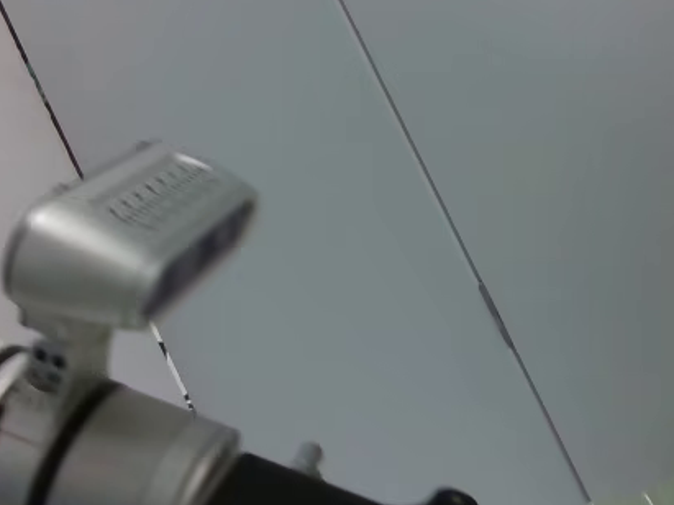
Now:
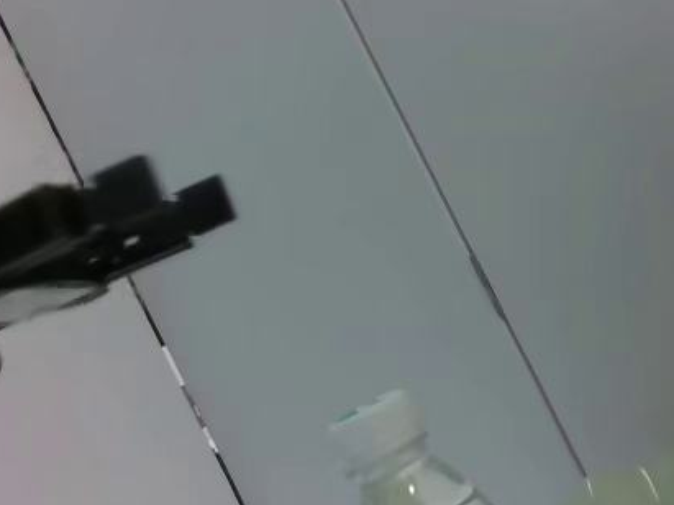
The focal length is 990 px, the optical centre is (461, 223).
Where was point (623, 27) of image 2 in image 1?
[629, 63]
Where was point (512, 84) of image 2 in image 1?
[520, 116]
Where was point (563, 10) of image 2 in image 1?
[570, 46]
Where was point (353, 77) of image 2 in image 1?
[365, 108]
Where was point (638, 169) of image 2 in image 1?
[643, 200]
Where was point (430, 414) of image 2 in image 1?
[436, 438]
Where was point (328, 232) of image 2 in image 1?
[339, 257]
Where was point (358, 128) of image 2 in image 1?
[369, 157]
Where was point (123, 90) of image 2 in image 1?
[139, 118]
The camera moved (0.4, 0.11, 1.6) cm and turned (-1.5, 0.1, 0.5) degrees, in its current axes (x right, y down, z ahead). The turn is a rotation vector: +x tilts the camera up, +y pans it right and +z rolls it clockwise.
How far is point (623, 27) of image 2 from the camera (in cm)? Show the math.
In image 1: (629, 63)
Lens distortion: small
With the camera's turn undone = (629, 63) rotated by (1.5, -0.1, -0.5) degrees = (626, 35)
Disparity in y = 35 − 27 = 8 px, too small to triangulate
Estimated depth ≈ 52.8 cm
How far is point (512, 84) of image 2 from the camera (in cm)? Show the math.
In image 1: (520, 116)
Lens distortion: small
With the camera's turn undone = (520, 116) rotated by (1.5, -0.1, -0.5) degrees = (517, 89)
Disparity in x = 517 − 512 = 5 px, too small to triangulate
Estimated depth ≈ 58.4 cm
